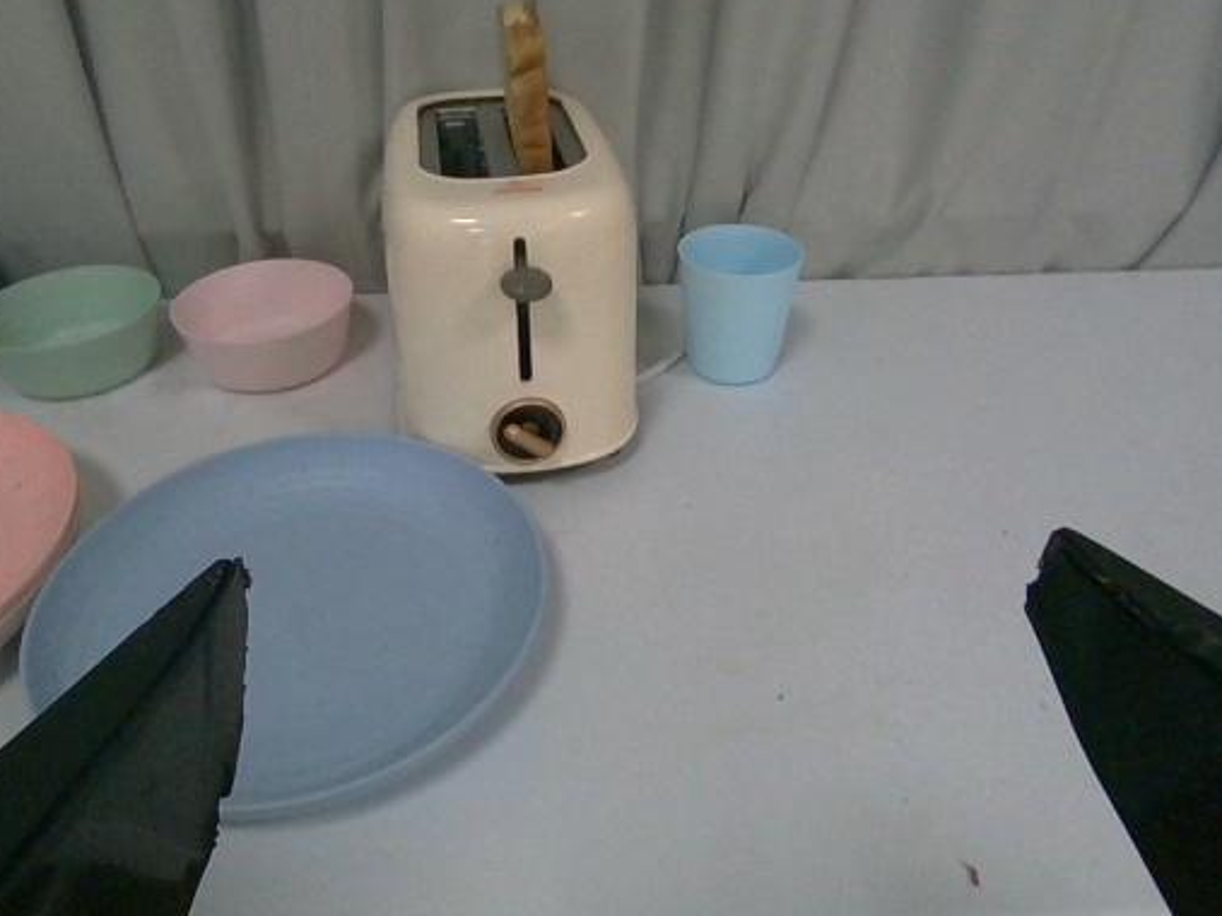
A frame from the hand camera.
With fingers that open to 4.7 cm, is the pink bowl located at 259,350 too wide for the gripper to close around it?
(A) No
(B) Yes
B
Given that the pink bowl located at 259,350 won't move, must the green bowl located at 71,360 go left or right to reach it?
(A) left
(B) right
B
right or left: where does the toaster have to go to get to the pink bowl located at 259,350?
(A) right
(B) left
B
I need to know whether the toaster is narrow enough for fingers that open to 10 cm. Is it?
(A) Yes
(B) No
B
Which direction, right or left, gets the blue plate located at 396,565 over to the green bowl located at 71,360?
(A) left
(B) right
A
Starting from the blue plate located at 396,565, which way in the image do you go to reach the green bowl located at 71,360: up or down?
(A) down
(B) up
B
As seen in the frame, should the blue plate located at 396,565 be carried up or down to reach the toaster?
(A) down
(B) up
B
